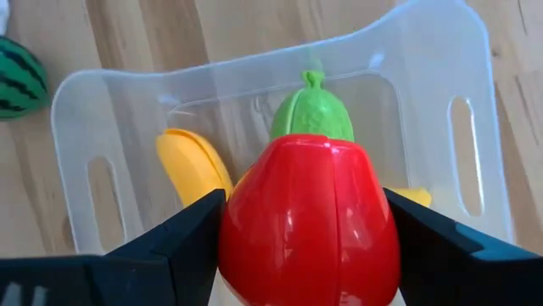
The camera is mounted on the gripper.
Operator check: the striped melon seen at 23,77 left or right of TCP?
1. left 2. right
1

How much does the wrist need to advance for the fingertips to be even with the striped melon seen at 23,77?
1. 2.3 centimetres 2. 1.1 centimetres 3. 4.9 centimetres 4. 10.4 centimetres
4

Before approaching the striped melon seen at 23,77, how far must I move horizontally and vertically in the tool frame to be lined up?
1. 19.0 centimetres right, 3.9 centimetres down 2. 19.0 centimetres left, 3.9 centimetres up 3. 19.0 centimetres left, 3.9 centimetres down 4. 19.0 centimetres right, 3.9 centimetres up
2

